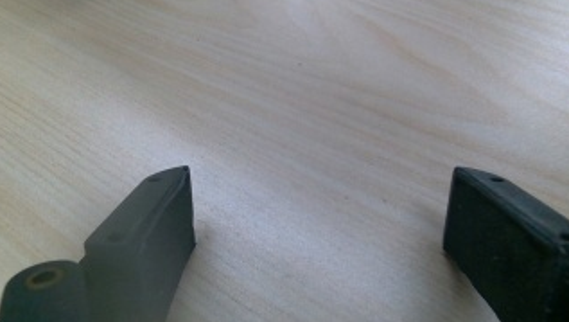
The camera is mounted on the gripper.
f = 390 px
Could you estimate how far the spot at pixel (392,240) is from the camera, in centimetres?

10.6 centimetres

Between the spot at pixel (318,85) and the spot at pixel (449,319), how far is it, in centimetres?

8.1 centimetres

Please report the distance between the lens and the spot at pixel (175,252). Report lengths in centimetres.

7.9 centimetres

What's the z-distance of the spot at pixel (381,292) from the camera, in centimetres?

9.8 centimetres

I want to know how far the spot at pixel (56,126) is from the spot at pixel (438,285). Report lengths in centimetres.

12.5 centimetres

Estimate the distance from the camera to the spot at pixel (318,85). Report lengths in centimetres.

13.4 centimetres

